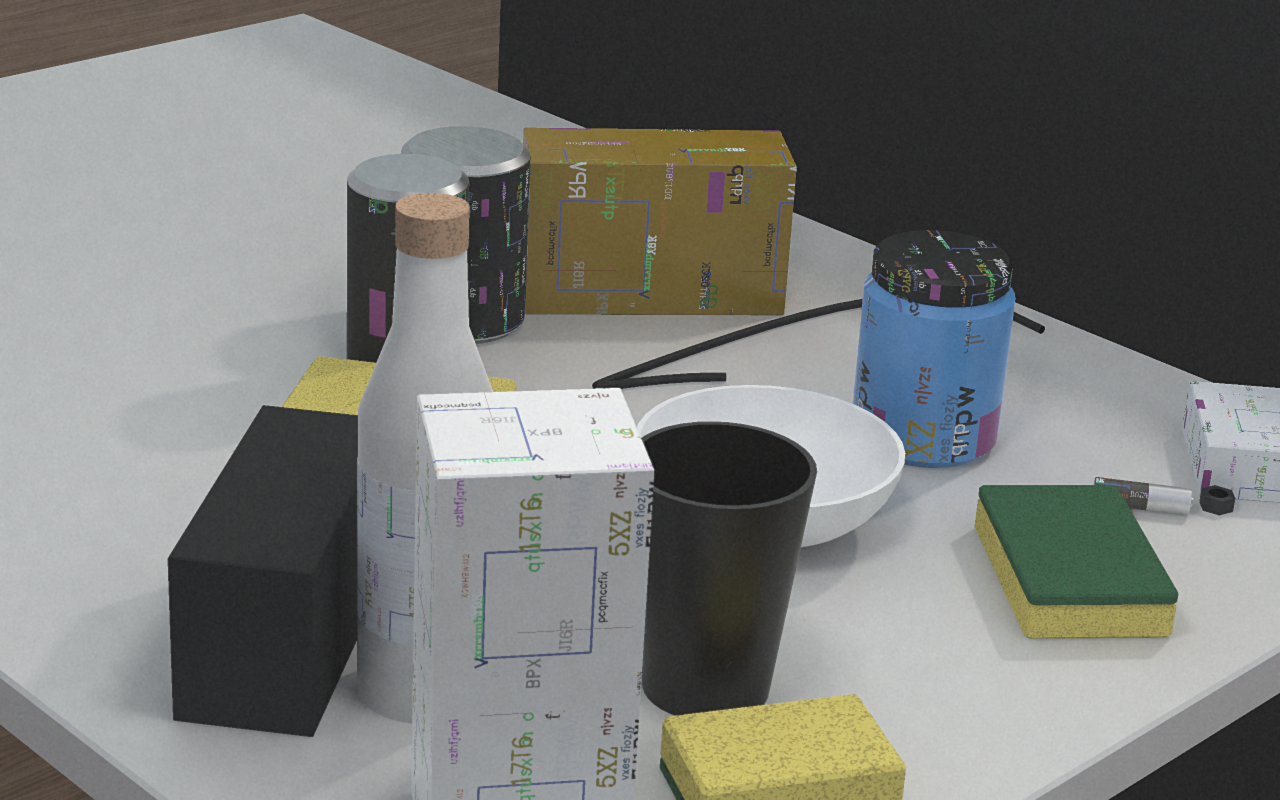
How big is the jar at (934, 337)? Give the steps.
Actual size ≈ 12.7 cm
Edge pixels: (922, 466), (945, 231)
Size in pixels = sqrt((945 - 922)^2 + (466 - 231)^2) = 236 px
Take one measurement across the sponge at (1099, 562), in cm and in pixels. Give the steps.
Actual size ≈ 8.2 cm
Edge pixels: (991, 562), (1160, 562)
Size in pixels = 1160 - 991 = 169 px
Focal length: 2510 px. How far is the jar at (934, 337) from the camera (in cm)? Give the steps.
Distance = focal length * actual size / size in pixels = 2510 * 12.7 / 236 = 135.1 cm
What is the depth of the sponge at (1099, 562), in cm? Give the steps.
Distance = focal length * actual size / size in pixels = 2510 * 8.2 / 169 = 121.8 cm
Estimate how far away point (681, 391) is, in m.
1.417
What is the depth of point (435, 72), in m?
1.896
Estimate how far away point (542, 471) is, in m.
0.919
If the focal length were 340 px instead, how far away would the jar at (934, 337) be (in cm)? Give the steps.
Distance = focal length * actual size / size in pixels = 340 * 12.7 / 236 = 18.3 cm
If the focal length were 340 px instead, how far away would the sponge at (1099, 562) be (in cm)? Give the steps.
Distance = focal length * actual size / size in pixels = 340 * 8.2 / 169 = 16.5 cm
